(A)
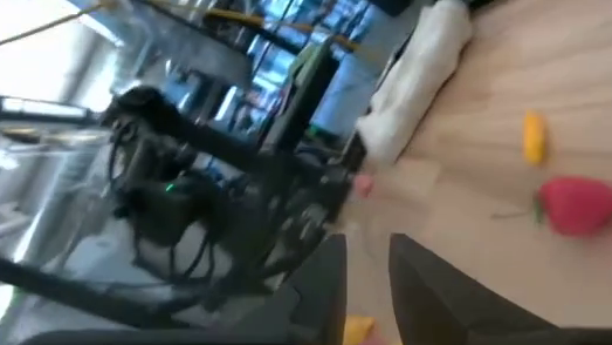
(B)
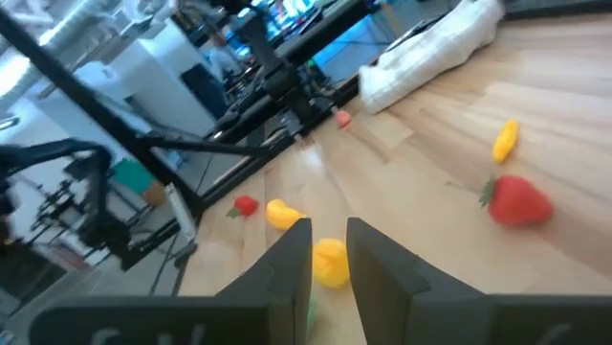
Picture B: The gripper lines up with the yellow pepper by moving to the right.
